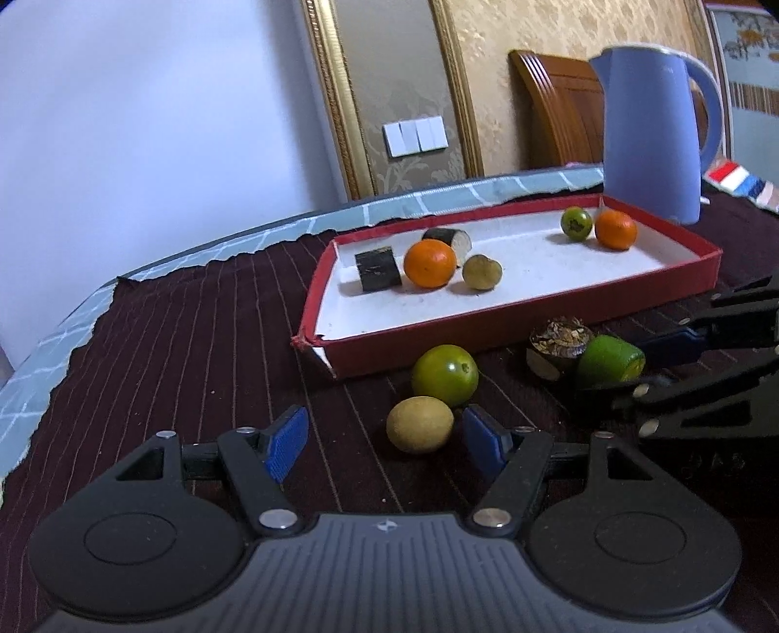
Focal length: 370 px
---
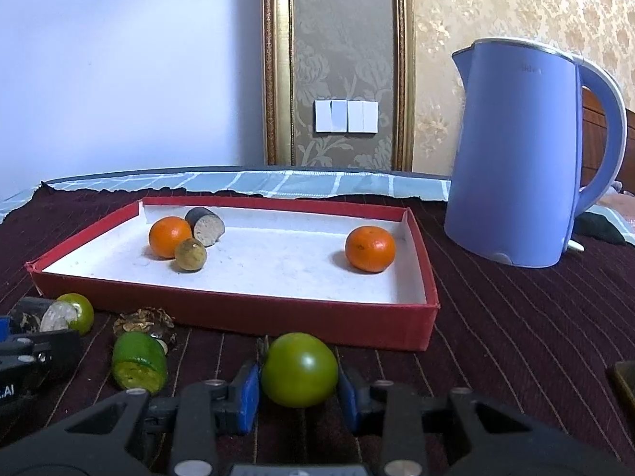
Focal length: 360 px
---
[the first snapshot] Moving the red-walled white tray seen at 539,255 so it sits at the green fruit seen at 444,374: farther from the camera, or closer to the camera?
closer
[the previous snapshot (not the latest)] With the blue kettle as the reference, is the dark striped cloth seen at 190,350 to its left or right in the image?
left
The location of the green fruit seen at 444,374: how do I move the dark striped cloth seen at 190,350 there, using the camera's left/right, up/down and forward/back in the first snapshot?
right: 20.7 centimetres, down: 0.0 centimetres, back: 12.6 centimetres
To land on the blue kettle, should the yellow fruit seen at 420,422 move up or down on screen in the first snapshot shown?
up
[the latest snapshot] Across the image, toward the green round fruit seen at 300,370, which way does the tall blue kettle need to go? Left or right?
left
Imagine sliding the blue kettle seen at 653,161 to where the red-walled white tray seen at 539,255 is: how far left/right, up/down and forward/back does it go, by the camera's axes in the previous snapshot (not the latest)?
left: 18.1 centimetres, down: 13.4 centimetres, back: 0.7 centimetres
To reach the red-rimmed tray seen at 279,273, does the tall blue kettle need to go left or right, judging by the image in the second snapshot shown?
left
